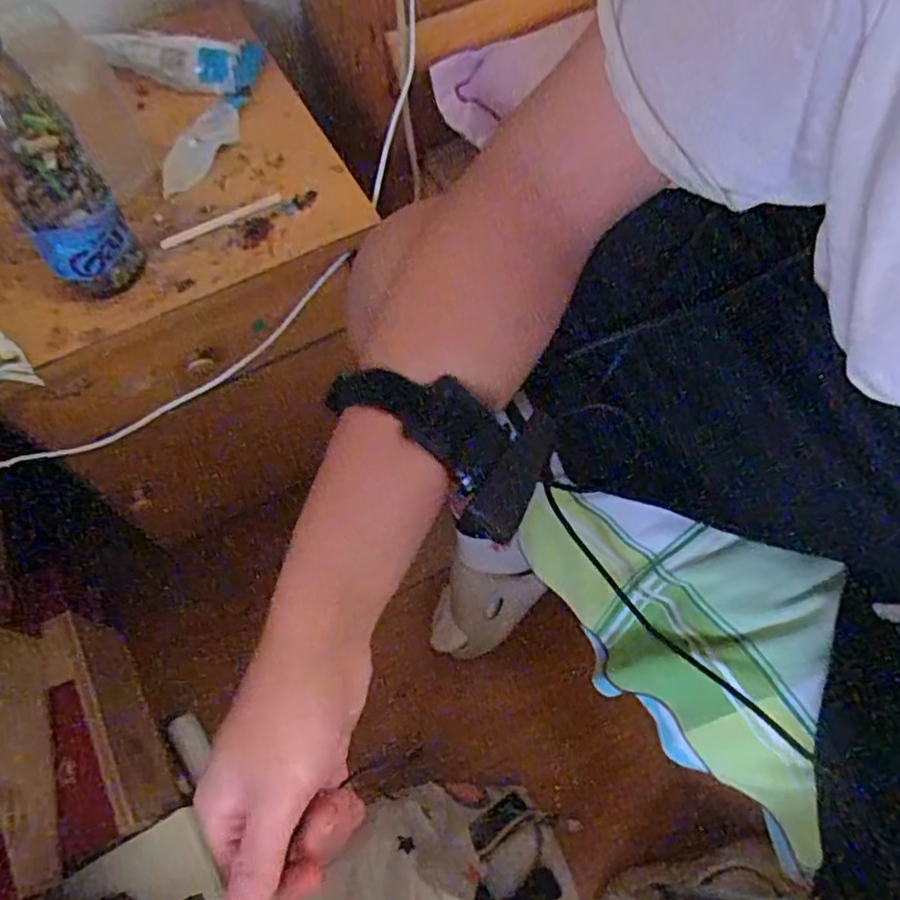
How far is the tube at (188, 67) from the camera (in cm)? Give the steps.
Edges: (90, 42), (264, 61)
True size ≈ 16.3 cm
Apparent size = sqrt((264 - 90)^2 + (61 - 42)^2) = 175 px
Focal length ≈ 650 px
Depth = focal length * true size / apparent size = 650 * 16.3 / 175 = 60.5 cm
